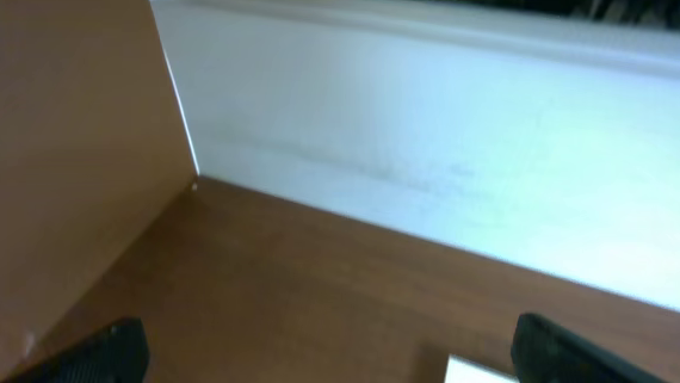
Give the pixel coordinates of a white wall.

(451, 113)

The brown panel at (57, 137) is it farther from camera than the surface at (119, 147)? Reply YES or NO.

NO

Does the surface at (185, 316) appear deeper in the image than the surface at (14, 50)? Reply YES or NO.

YES

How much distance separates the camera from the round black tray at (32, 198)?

I'd need a view that shows the round black tray, and this one doesn't.

